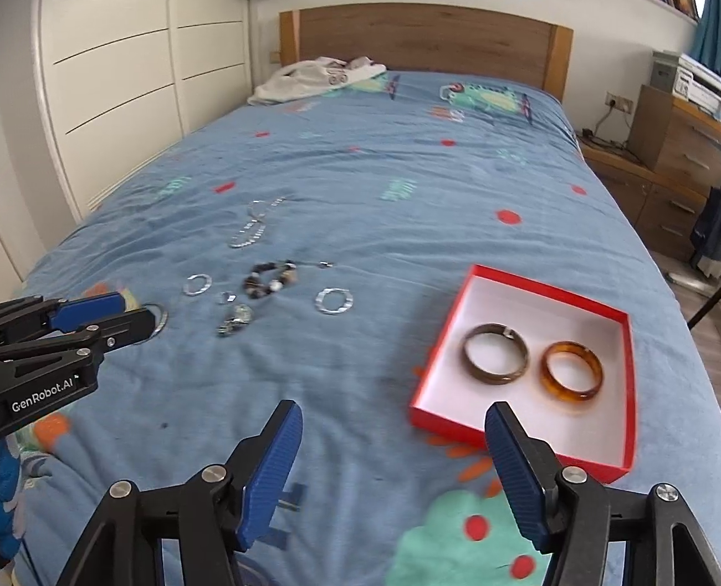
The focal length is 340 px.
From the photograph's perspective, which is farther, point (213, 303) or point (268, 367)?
point (213, 303)

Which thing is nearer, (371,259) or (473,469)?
(473,469)

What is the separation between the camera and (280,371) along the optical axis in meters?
0.329

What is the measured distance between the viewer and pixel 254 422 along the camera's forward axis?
294 millimetres

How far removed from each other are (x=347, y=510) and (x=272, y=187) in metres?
0.565

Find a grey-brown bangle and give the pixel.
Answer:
(495, 354)

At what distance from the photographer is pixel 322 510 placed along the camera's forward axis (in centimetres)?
23.4

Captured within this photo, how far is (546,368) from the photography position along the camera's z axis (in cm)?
30.3

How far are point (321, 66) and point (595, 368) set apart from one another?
1.594 meters

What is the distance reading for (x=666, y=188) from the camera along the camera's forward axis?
1.102 meters

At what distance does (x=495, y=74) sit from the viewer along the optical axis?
138.3 cm

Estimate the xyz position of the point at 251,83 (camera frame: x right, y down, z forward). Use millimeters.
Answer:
(-736, -1366, 1855)

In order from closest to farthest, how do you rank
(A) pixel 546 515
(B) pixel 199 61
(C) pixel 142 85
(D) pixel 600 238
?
(A) pixel 546 515, (D) pixel 600 238, (C) pixel 142 85, (B) pixel 199 61

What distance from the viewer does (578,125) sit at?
1.419m

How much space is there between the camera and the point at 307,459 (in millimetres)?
267

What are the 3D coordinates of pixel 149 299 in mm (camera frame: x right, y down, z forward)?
(-304, 4, 425)

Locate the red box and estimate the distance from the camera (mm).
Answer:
(525, 378), 310 mm

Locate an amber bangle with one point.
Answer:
(573, 371)

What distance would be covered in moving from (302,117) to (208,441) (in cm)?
107.1

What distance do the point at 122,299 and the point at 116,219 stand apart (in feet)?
2.040

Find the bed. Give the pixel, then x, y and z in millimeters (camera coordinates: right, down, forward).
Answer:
[414,189], at (96, -192, 608)
